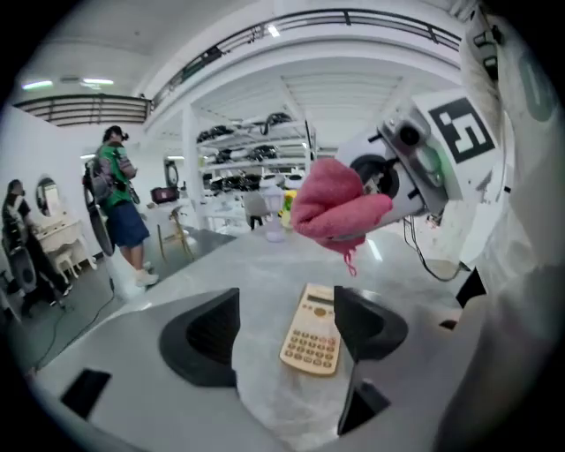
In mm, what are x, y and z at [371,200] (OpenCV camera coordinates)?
(75, -21, 104)

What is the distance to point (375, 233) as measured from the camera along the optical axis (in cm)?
52.6

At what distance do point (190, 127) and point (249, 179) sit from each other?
1.486 m

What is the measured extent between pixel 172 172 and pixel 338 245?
6.961 feet

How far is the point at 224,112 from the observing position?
236.2 centimetres

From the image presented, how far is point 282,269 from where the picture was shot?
0.318 metres

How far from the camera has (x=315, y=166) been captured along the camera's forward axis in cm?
11.6

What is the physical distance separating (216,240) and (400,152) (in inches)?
93.36

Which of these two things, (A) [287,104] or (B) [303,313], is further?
(A) [287,104]

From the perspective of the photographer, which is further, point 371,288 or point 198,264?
point 198,264

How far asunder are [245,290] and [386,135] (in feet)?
1.097

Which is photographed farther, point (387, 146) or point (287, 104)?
point (287, 104)

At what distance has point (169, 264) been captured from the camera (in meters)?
1.368

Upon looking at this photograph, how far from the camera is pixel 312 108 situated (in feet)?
7.827

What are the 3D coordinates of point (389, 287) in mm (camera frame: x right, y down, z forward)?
(237, 142, 238)

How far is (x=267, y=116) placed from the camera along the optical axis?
4.679 feet

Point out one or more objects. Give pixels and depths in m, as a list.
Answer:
- calculator (314,331): 0.155 m

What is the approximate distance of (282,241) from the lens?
1.516ft
